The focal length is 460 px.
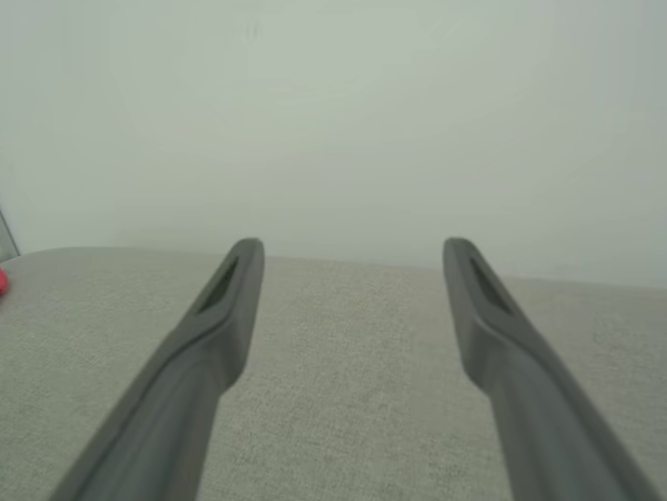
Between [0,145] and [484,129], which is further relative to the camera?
[0,145]

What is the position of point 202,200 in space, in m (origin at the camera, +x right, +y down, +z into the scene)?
(-0.220, -0.085, 0.767)

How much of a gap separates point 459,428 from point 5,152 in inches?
40.41

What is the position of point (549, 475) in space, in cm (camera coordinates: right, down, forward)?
(2.9, 3.0, 6.1)

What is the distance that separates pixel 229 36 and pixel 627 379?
611 millimetres

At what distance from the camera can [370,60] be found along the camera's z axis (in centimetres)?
56.5

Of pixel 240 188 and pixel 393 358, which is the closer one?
pixel 393 358

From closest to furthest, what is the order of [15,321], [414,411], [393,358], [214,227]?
[414,411] < [393,358] < [15,321] < [214,227]

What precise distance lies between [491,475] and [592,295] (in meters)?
0.21

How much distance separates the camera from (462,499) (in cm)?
22.8

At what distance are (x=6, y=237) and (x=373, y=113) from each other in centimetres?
91.0

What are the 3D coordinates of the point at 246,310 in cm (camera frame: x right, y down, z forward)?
(-1.8, 1.2, 9.5)

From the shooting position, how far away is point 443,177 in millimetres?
593

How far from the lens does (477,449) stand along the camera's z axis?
253 millimetres

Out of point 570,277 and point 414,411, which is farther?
point 570,277

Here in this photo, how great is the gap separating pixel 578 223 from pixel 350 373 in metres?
0.39

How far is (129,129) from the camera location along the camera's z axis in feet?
2.50

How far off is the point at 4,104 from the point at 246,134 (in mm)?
534

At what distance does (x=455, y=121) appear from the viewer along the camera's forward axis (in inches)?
21.92

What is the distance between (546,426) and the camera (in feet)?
0.21

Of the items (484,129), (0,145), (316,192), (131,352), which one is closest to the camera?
(131,352)

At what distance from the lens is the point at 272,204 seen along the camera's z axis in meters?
0.72

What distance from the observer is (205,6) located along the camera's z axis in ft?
2.03
